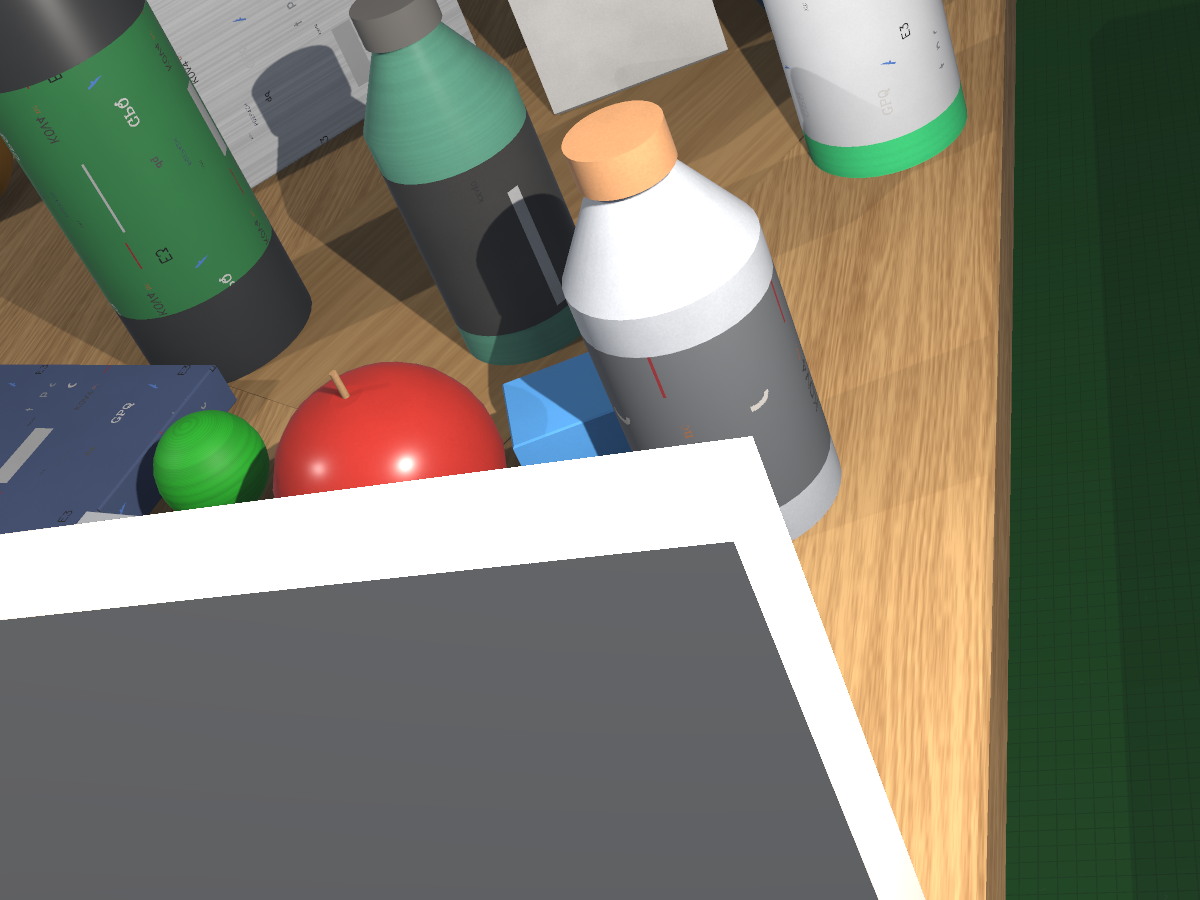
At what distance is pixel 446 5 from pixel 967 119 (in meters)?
0.313

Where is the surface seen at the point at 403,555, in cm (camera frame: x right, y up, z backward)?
(-2.8, -1.5, -23.2)

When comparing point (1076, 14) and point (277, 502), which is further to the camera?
point (1076, 14)

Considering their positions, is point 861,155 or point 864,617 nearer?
point 864,617

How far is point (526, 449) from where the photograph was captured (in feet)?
1.791

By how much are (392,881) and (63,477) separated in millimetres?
418

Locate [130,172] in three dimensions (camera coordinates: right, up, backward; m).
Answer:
(-0.183, 0.108, -0.647)

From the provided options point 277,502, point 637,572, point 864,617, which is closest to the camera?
point 637,572

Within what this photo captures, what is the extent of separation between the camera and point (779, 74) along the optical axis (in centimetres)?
74.8

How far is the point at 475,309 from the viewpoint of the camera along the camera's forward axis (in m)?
0.632

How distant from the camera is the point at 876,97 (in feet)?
2.089

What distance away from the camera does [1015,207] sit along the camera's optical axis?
7.101 ft

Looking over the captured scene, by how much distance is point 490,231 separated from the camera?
60.8 centimetres

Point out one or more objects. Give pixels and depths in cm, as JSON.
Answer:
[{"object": "ball", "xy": [210, 461], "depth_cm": 60.5}]

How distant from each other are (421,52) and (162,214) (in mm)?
145

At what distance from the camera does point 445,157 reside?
0.587m

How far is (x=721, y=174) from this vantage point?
2.299 ft

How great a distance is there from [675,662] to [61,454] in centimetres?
49.8
